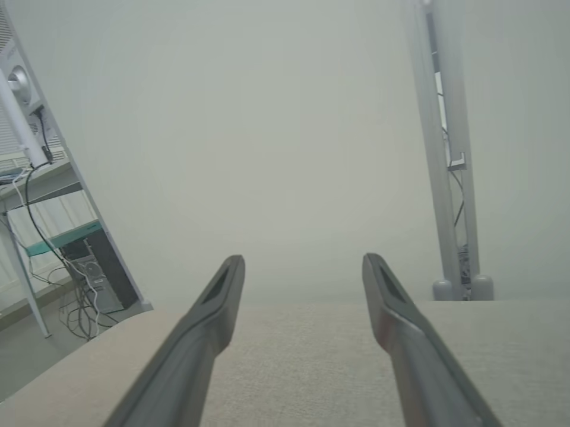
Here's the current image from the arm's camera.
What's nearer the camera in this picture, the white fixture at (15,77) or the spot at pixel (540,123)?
the spot at pixel (540,123)
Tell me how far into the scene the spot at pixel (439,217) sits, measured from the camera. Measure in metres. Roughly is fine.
around 0.58 metres
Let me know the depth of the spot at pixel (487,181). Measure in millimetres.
around 529 millimetres
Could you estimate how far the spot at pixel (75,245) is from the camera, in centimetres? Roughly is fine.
around 136 centimetres
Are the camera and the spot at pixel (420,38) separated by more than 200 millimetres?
yes
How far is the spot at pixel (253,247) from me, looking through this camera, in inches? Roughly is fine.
around 31 inches
